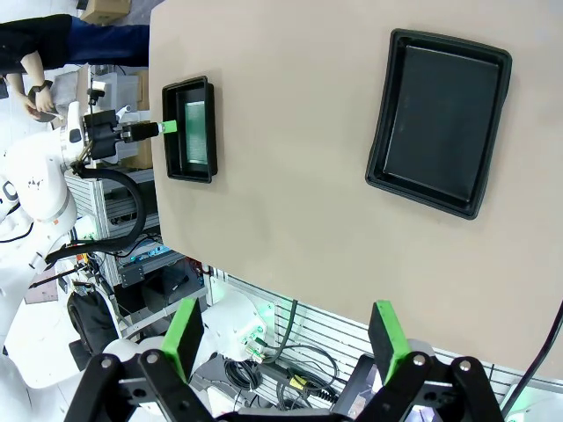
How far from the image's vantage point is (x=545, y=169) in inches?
10.03

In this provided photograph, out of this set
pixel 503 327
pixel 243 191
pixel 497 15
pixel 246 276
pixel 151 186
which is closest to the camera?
pixel 497 15

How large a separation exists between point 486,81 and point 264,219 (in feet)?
1.289

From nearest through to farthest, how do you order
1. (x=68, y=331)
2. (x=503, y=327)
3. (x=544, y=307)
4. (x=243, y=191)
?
(x=544, y=307) → (x=503, y=327) → (x=243, y=191) → (x=68, y=331)

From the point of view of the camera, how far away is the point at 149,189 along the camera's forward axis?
2070 mm

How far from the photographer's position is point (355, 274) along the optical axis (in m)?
0.446

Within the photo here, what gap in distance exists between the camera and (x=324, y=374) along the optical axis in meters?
0.735

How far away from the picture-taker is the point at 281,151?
47.1cm

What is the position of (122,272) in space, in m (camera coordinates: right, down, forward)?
(-0.898, 0.297, 1.623)

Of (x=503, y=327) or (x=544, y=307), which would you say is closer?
(x=544, y=307)

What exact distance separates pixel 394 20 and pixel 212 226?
1.589 ft

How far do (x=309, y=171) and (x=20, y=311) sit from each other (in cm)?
289.8

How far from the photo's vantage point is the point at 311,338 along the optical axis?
72.8cm

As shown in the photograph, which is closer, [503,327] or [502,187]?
[502,187]

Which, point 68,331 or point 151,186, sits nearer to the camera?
point 151,186

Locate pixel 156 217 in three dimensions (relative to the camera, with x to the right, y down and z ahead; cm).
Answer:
(-73.4, -1.3, 176.2)

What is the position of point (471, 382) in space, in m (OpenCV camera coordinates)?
(0.066, 0.057, 0.085)

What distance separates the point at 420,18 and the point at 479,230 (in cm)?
26.4

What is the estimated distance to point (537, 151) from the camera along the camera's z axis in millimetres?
257

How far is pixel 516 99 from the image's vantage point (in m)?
0.257

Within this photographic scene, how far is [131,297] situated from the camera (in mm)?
2422

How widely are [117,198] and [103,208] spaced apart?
2.355 feet

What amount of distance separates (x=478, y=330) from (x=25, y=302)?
304.0 centimetres
